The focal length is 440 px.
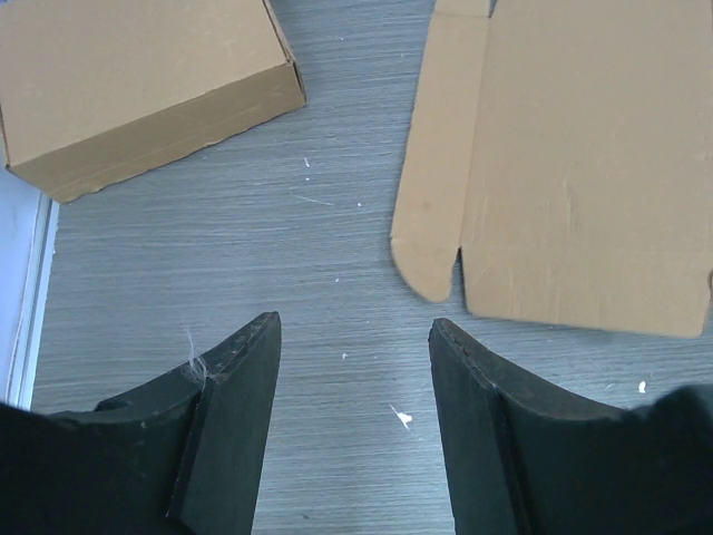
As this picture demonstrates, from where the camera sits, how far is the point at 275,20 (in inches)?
15.23

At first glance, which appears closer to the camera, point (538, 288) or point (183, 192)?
point (538, 288)

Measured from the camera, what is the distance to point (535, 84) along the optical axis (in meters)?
0.42

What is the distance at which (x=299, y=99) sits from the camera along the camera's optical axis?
0.42 m

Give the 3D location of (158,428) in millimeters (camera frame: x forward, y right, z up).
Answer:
(61, -28, -22)

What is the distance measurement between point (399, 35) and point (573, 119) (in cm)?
19.2

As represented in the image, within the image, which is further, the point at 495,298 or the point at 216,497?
the point at 495,298

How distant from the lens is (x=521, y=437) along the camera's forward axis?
0.07 metres

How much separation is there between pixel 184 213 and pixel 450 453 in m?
0.36

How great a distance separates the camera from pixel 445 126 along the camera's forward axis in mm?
414

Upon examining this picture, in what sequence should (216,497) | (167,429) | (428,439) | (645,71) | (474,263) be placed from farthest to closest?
(645,71) → (474,263) → (428,439) → (216,497) → (167,429)

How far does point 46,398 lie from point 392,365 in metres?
0.30

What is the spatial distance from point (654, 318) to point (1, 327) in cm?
56.5

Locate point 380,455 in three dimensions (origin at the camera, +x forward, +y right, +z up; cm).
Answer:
(34.3, 1.8, -14.7)

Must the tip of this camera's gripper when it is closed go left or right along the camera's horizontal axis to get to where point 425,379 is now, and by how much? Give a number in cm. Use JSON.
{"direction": "right", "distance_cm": 5.7}

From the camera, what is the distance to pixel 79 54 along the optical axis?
0.39m

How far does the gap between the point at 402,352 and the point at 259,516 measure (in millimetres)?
171

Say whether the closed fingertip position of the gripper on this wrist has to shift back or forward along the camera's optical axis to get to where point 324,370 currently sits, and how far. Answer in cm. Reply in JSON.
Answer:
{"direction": "forward", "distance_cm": 21.4}

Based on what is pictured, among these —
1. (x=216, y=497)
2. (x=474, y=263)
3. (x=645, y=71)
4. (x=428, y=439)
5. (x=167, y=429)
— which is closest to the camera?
(x=167, y=429)

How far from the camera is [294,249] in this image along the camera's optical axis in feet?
1.29

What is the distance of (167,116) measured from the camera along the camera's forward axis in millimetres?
372

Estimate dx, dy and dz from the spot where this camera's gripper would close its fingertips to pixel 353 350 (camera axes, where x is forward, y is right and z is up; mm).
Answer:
(217, -1, -51)

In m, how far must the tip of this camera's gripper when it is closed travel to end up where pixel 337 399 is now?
0.23

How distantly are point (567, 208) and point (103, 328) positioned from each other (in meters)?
0.43

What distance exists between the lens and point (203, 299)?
387 millimetres

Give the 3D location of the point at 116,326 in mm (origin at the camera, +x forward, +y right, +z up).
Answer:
(387, -215, -51)

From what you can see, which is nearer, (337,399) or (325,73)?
(337,399)
